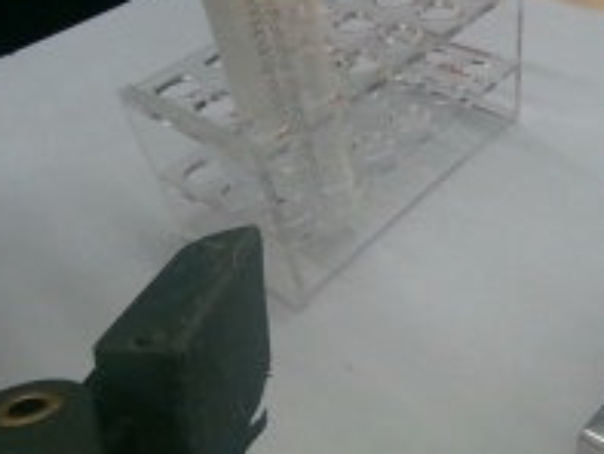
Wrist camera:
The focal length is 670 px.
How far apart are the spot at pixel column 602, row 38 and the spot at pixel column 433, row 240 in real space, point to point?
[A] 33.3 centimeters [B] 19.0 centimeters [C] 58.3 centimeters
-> B
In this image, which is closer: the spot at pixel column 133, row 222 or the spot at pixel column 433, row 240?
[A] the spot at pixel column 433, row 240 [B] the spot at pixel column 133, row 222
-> A
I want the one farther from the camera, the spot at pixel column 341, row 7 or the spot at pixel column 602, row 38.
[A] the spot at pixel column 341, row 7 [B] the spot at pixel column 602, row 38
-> B
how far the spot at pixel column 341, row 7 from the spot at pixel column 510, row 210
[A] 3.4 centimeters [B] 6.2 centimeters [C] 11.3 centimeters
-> C
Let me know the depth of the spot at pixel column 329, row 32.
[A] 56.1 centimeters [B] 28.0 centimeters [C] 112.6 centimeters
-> B
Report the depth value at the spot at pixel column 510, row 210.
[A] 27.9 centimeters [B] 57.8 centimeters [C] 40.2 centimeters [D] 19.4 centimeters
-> A
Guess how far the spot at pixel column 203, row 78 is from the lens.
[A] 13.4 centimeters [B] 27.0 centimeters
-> B
